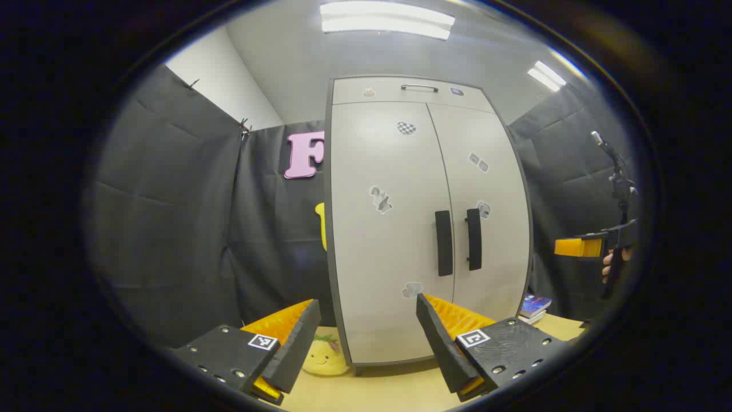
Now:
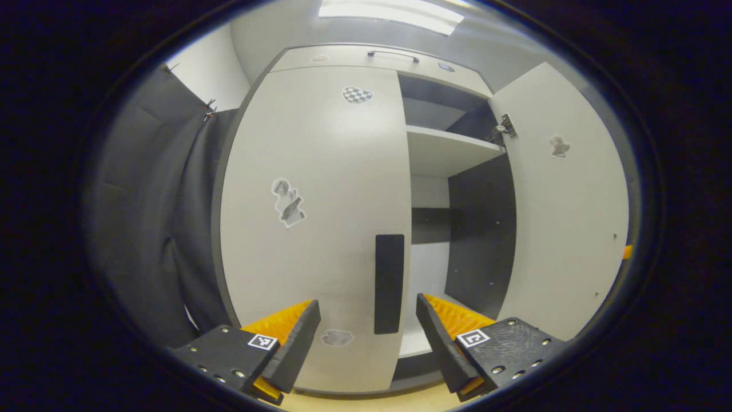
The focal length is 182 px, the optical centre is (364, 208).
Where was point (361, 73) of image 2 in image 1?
[403, 108]
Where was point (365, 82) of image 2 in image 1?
[408, 116]
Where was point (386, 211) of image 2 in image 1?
[436, 201]
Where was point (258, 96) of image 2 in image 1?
[336, 128]
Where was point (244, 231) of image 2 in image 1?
[352, 219]
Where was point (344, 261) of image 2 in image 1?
[416, 231]
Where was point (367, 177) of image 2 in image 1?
[423, 182]
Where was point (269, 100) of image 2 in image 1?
[347, 132]
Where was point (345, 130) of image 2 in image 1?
[406, 154]
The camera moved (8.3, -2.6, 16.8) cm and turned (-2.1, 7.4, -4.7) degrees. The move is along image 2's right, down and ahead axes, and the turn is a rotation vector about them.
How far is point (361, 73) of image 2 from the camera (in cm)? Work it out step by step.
Same point in image 1: (403, 108)
Lens distortion: too large to triangulate
Estimated depth ~ 25.1 cm
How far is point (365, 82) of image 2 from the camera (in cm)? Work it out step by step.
Same point in image 1: (408, 116)
Lens distortion: too large to triangulate
Estimated depth ~ 24.8 cm
